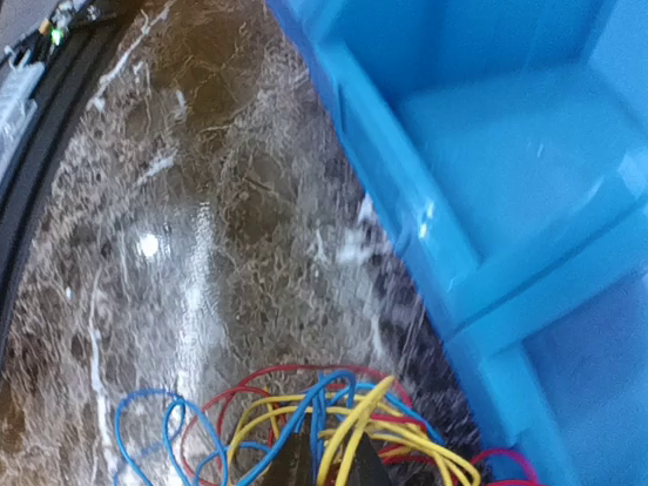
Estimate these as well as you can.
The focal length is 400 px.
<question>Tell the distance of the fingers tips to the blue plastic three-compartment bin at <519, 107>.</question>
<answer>Distance is 22.3 centimetres.</answer>
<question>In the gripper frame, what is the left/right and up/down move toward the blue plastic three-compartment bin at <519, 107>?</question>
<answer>Go 12.0 centimetres right and 6.9 centimetres up.</answer>
